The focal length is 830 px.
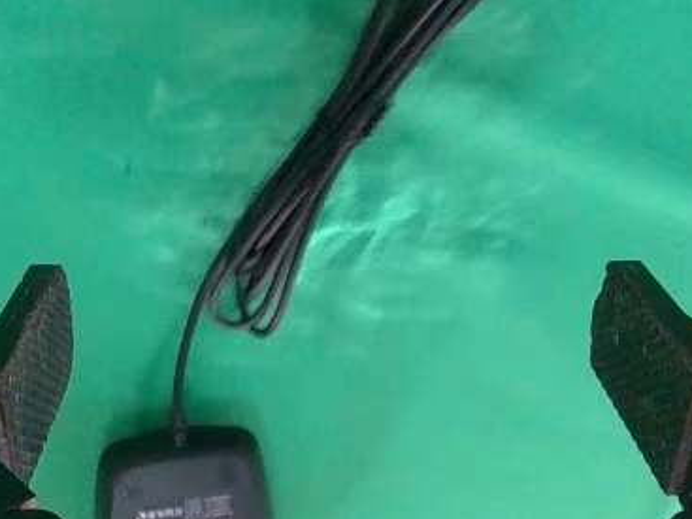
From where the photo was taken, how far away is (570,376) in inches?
11.48

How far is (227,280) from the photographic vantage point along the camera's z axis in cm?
23.9

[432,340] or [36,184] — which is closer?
[36,184]

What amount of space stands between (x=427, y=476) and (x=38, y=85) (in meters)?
0.177

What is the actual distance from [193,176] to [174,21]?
0.141 feet

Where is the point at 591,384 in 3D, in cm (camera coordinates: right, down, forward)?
(8.5, 4.4, 29.5)

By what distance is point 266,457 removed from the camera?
0.263 metres

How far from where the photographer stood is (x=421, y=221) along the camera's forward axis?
0.259 m

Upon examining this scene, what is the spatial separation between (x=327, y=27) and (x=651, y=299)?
0.134m

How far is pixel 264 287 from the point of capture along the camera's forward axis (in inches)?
9.69

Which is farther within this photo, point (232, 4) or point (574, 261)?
point (574, 261)

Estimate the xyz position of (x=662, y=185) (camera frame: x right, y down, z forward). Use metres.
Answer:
(0.105, -0.025, 0.283)

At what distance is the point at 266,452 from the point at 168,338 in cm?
5.1

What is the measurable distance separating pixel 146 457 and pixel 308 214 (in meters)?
0.086

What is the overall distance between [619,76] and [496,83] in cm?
4.3

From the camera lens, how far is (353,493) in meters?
0.277

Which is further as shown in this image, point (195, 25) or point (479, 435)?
point (479, 435)

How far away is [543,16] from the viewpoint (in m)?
0.255

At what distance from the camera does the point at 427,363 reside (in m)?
0.273

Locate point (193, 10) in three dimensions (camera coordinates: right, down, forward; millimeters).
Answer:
(-42, -68, 220)

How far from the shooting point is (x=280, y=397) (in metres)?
0.259
